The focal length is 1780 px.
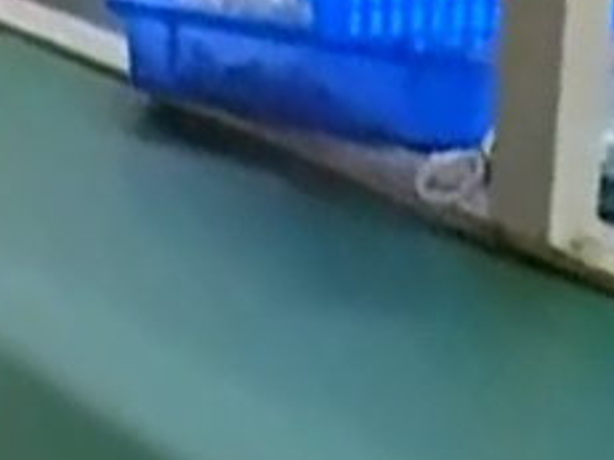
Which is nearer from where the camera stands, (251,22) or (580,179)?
(580,179)

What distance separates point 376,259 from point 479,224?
7.7 centimetres

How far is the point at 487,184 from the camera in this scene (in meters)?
0.894

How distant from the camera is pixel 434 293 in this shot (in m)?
0.927

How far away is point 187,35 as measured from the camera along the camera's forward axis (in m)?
1.022

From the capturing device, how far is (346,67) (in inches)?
37.43

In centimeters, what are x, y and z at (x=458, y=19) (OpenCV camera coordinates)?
(7.6, -10.5, 89.9)

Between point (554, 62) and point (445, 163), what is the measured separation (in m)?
0.112

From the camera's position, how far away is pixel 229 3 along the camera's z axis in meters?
1.014

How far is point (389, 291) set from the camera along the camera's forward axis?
3.077 ft

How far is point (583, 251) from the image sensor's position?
862 millimetres

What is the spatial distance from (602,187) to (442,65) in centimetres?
10.3

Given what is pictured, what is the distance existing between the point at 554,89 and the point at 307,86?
0.182 m

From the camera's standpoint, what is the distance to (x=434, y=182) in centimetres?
90.6

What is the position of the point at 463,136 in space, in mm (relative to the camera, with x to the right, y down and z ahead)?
(82, -49, 944)

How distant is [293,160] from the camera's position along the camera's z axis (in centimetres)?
100.4

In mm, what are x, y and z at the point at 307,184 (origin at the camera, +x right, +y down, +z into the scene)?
(0, -25, 1001)

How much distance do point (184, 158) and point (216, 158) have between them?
0.023 m

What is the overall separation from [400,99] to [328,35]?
2.10 inches
